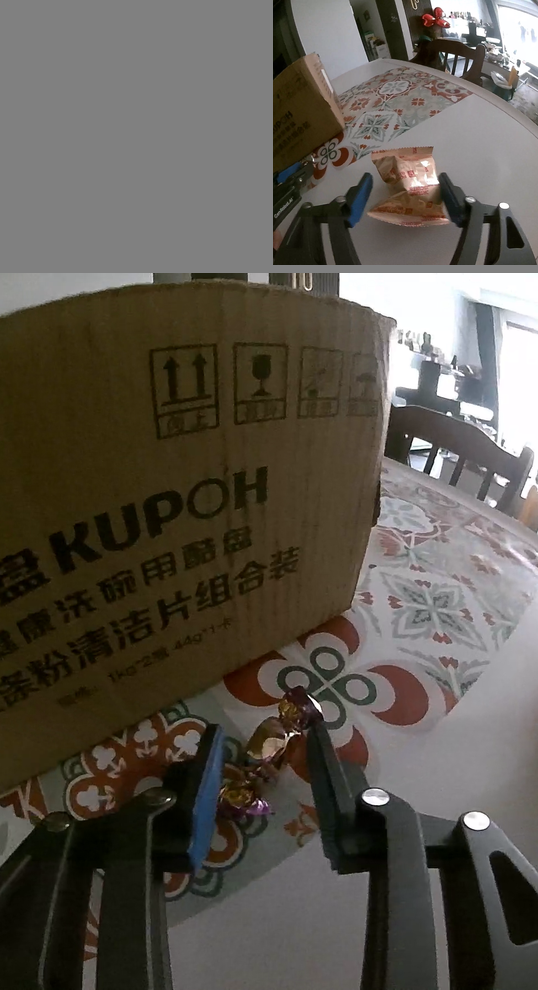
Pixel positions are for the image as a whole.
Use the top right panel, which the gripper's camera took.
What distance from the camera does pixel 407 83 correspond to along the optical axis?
0.960 ft

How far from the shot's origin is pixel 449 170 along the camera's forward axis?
12.7cm

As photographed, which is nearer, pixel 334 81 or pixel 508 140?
pixel 508 140

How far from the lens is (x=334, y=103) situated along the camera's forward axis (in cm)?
20.5

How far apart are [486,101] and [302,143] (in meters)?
0.34

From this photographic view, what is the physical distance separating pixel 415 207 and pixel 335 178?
4.82 inches

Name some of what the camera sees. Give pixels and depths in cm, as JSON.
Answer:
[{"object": "pink plastic biscuit packet", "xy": [411, 183], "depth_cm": 8.8}]

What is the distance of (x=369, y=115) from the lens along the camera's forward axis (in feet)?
0.74

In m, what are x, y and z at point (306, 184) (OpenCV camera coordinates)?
(-0.161, 0.082, 0.143)

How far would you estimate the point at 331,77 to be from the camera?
1.10m

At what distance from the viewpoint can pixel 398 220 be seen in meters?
0.07

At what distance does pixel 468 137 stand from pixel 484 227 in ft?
0.37

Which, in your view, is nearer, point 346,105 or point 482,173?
point 482,173

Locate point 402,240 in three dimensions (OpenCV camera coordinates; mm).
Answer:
(-3, 100, 84)

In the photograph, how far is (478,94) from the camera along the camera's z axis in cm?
21.4

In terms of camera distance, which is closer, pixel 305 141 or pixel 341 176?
pixel 341 176

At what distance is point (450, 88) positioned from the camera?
24.2cm

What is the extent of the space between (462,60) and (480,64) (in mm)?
2638
